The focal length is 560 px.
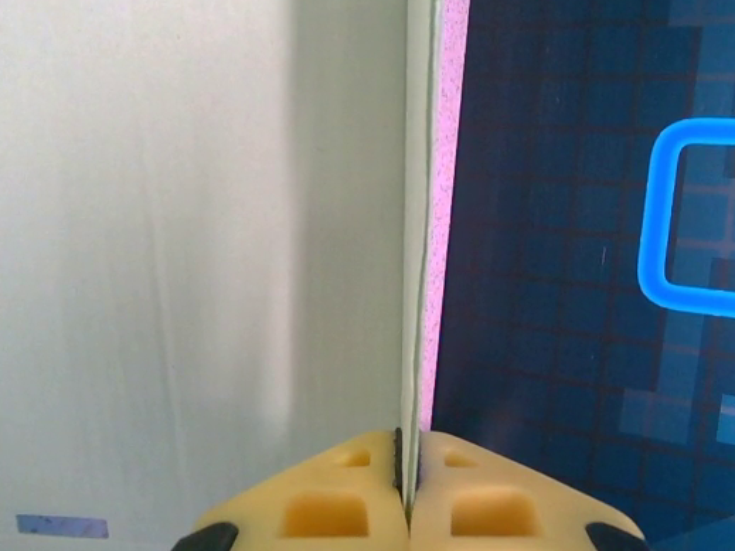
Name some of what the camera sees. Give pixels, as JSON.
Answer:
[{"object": "upright box wall", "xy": [160, 194]}]

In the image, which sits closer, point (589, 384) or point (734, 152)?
point (734, 152)

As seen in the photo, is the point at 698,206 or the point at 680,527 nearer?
the point at 698,206

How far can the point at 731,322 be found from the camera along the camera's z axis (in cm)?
36.1

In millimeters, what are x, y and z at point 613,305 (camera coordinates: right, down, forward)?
(178, 22, 391)

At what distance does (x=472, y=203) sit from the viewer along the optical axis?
1.397 ft

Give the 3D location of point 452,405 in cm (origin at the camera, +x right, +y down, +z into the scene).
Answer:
(6.9, 10.5, 44.7)

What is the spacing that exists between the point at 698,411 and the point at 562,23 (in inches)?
11.53

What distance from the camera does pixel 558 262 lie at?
404mm

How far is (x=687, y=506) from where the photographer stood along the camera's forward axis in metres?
0.38

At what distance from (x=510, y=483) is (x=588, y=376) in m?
0.36

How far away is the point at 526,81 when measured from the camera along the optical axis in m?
0.40

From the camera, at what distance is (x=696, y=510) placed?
0.38m

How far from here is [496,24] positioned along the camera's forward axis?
0.41 meters

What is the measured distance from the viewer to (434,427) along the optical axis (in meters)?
0.46

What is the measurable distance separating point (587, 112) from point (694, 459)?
0.26 m
